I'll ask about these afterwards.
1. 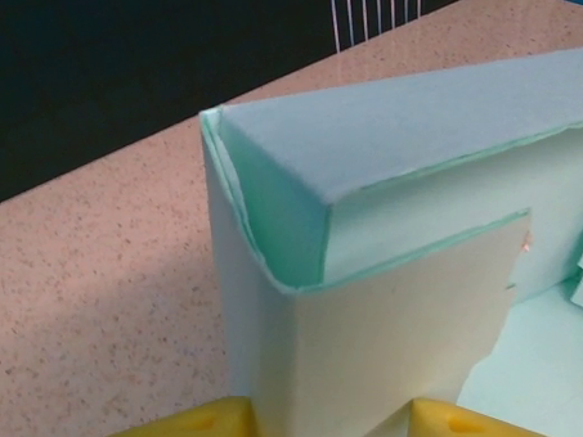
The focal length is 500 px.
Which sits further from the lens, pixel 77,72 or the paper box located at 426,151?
It's pixel 77,72.
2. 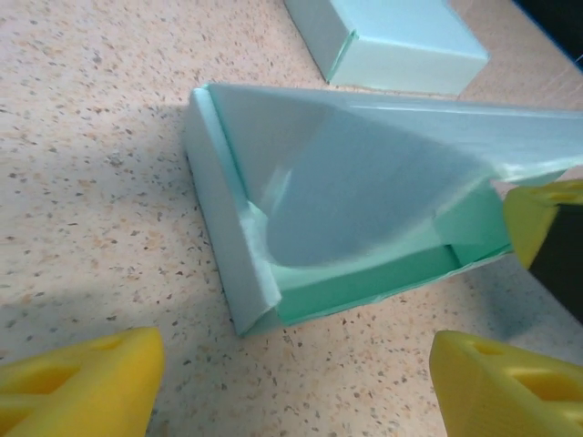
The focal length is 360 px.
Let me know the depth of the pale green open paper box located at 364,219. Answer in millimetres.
77 millimetres or so.
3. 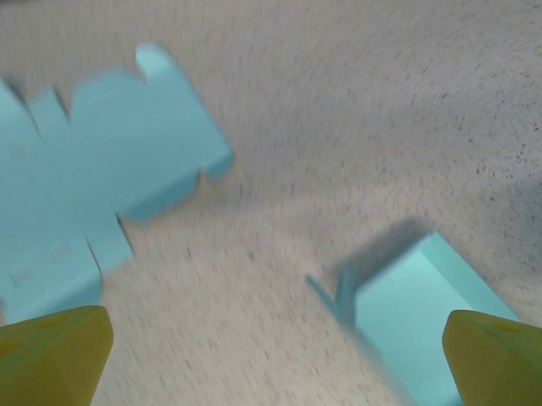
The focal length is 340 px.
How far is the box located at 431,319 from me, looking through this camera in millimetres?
Roughly 308 millimetres.
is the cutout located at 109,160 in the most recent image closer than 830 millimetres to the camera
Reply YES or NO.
YES
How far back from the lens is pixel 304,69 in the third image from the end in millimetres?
I'd say 494 millimetres.
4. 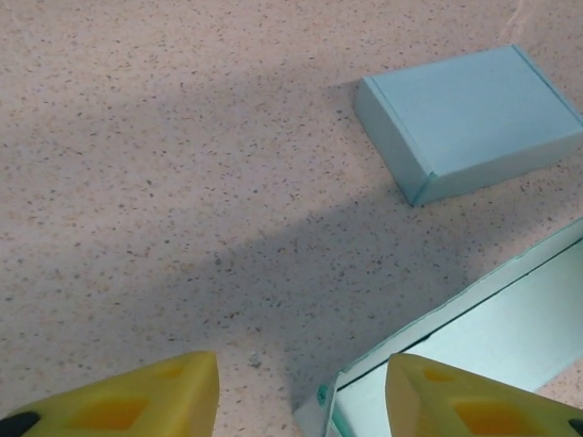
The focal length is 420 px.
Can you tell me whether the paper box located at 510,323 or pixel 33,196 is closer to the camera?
The paper box located at 510,323.
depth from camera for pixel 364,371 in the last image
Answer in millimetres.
That's 161 millimetres.
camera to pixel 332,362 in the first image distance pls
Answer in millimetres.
About 70 millimetres.
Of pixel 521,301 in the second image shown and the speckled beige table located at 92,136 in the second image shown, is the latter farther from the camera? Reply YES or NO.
NO
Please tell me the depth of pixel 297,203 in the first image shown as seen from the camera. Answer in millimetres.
Its depth is about 61 millimetres.
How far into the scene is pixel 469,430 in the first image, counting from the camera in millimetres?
The camera is 75 millimetres from pixel 469,430 in the first image.
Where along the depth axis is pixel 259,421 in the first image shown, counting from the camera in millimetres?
Approximately 88 millimetres.
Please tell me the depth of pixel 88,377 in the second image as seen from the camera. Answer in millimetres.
66 millimetres or so.
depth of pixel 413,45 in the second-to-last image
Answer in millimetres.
Depth: 405 millimetres.
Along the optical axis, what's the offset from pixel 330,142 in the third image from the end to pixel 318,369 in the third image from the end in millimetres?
By about 69 millimetres.
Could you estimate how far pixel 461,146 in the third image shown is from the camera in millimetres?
361 millimetres or so.
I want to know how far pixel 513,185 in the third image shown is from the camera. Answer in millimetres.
Estimated at 344 millimetres.
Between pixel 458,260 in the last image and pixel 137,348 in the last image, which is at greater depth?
Pixel 458,260 in the last image is deeper.
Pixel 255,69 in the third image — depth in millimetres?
Pixel 255,69 in the third image sits about 405 millimetres away.
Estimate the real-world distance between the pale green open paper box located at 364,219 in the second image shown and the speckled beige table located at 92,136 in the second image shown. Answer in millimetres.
Best guess: 152 millimetres.
